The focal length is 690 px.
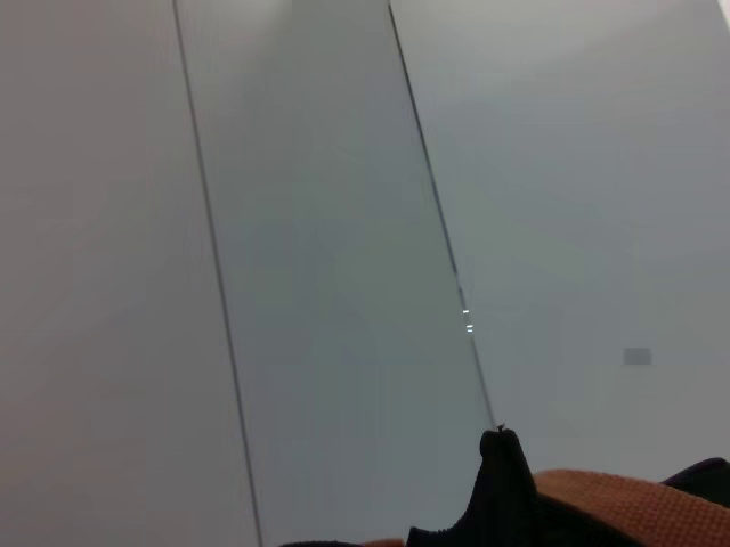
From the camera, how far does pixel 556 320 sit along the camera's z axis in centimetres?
74.8

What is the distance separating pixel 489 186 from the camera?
0.778 metres

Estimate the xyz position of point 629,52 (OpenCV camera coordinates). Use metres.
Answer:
(0.294, -0.243, 0.761)

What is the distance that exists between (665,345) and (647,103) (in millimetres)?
260

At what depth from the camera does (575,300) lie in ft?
2.448

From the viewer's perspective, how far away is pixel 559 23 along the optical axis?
779mm

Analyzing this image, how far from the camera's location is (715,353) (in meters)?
0.714

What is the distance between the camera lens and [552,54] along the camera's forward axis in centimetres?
77.7

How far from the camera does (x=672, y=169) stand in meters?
0.743

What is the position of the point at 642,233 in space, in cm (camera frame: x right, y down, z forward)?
(30.2, -4.6, 74.1)

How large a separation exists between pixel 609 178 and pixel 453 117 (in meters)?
0.184

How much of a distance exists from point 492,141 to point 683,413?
35.0 cm

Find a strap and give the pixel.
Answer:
[622,506]

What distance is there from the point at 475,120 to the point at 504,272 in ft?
0.584

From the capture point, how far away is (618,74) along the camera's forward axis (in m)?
0.761
